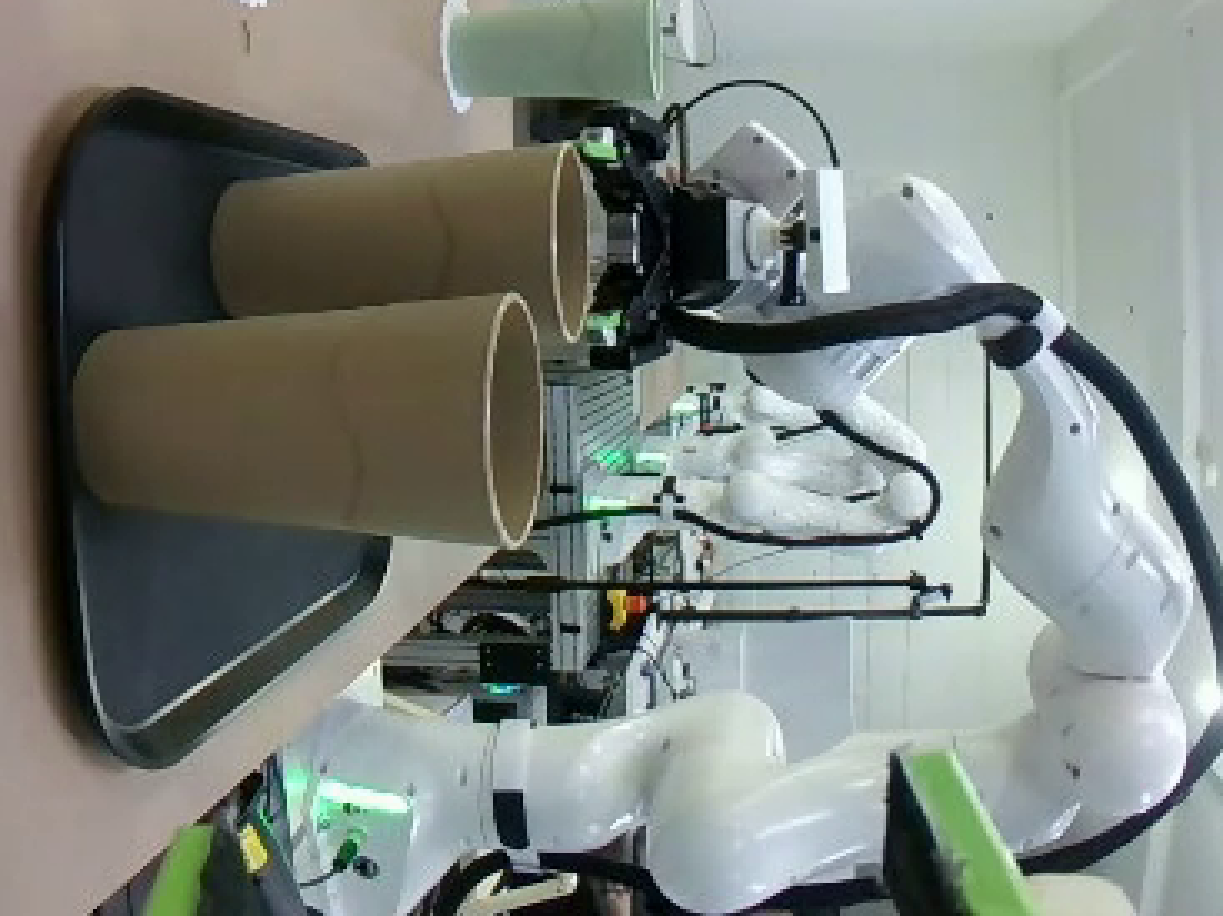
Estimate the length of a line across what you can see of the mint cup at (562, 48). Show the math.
Physical size ≈ 7.4 cm
Endpoints: (557, 2), (569, 97)
Size in the image = √((569 - 557)² + (97 - 2)²) = 96 px
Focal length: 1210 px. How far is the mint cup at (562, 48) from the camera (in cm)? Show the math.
Distance = focal length · physical size / size in the image = 1210 · 7.4 / 96 = 93.3 cm
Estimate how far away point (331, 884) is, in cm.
91.9
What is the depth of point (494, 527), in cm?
37.8
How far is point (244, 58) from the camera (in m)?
0.550
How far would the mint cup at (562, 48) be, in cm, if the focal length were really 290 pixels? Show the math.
Distance = focal length · physical size / size in the image = 290 · 7.4 / 96 = 22.4 cm
